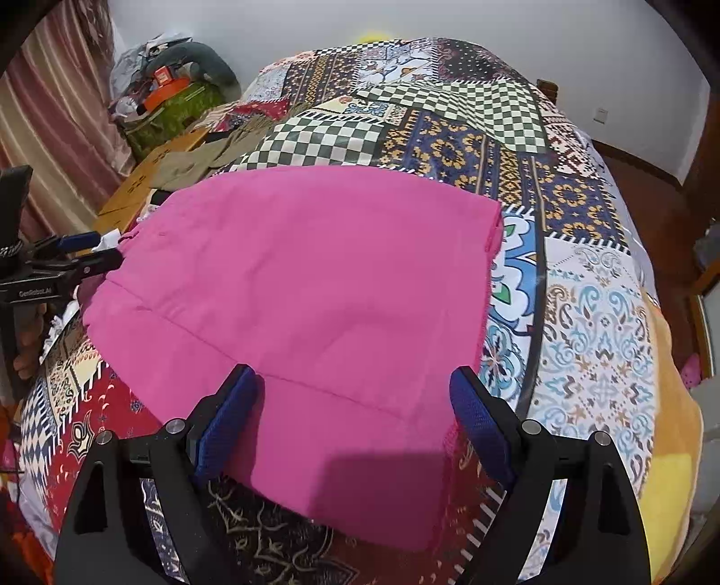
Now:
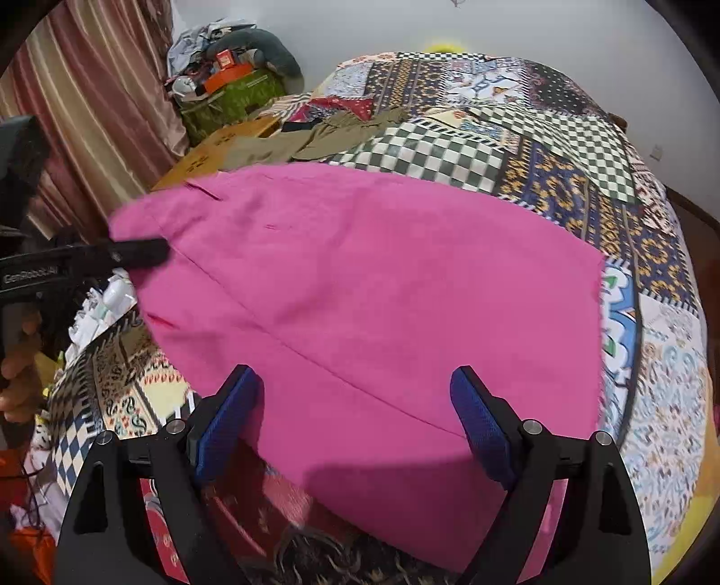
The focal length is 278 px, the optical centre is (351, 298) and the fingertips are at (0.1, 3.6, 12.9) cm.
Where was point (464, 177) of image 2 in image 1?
[342, 156]
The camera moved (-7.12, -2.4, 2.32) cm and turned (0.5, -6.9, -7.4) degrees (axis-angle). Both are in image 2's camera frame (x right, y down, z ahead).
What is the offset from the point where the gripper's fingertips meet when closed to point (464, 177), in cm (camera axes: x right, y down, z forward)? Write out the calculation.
Same point in image 1: (342, 156)
Lens distortion: too large to triangulate
Depth: about 24.1 cm
Right of the camera: about 11.2 cm
Down from the camera: about -12.1 cm
From the fingertips = (right, down, depth) - fingertips = (11.2, -12.1, 24.1) - (0.1, 3.6, 12.9) = (11.1, -15.7, 11.2) cm
Would the fingertips close on that exact spot? no
